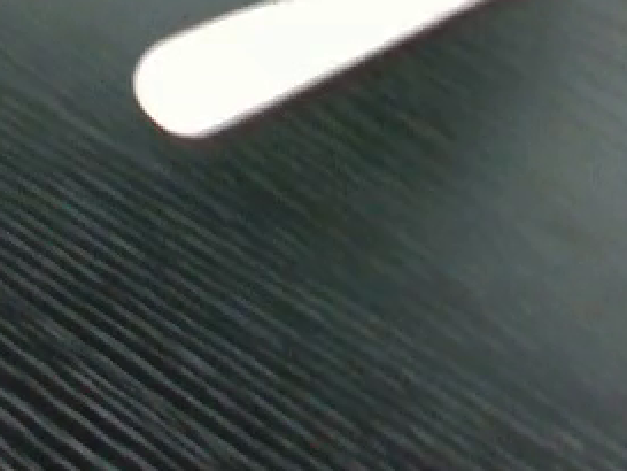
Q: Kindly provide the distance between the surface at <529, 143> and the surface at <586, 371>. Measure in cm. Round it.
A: 5
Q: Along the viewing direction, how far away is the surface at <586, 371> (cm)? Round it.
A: 28
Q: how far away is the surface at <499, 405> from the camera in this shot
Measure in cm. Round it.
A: 28
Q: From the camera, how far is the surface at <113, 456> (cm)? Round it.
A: 29
